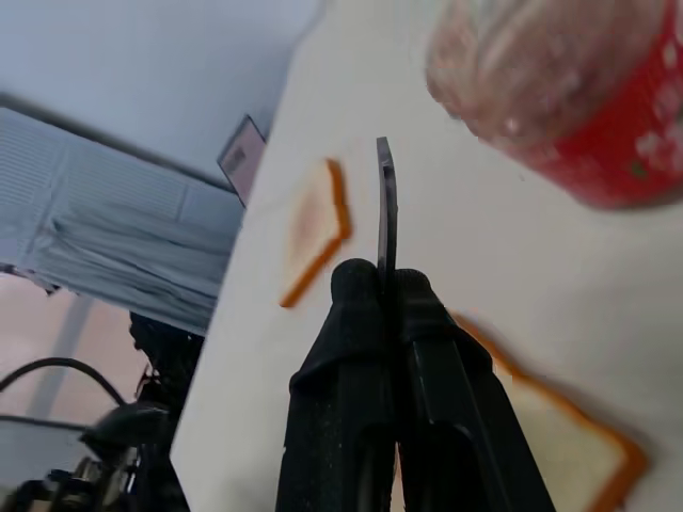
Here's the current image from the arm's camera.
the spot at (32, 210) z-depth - 1170 millimetres
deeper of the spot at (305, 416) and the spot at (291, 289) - the spot at (291, 289)
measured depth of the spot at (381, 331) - 70 millimetres
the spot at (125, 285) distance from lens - 1216 millimetres
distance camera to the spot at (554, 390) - 145 millimetres
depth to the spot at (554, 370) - 149 millimetres
